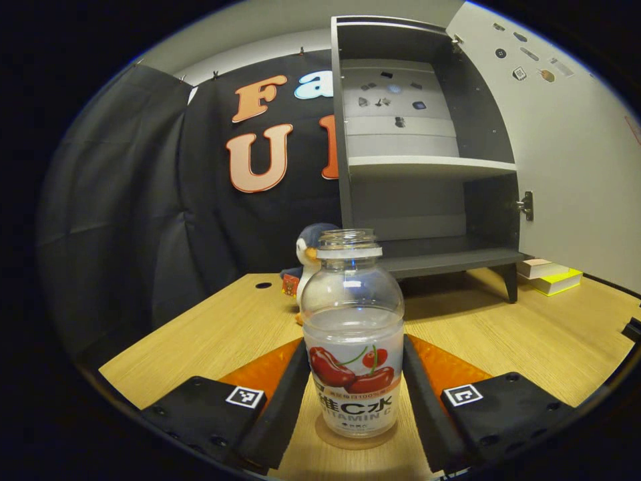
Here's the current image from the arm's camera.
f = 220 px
Query: between the surface at [348, 212] and the toy penguin at [308, 250] which is further from camera
Result: The toy penguin at [308, 250]
Query: between the surface at [287, 181] and the surface at [211, 317] which is further from camera
Result: The surface at [287, 181]
Query: between the surface at [214, 209] and the surface at [298, 118] which is further from camera
Result: The surface at [214, 209]
